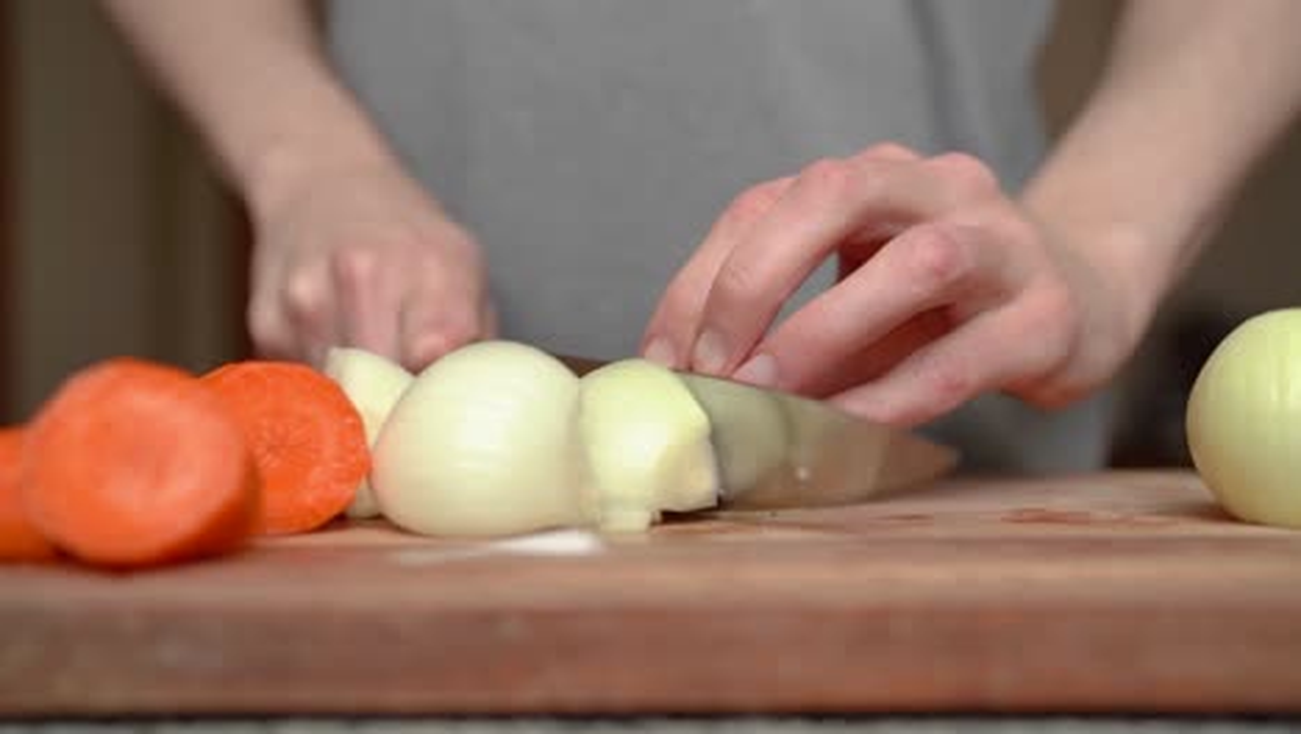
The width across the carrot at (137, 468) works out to 5.7 cm.
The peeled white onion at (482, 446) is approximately 6.7 cm in width.
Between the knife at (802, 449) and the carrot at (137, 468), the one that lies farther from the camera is the knife.
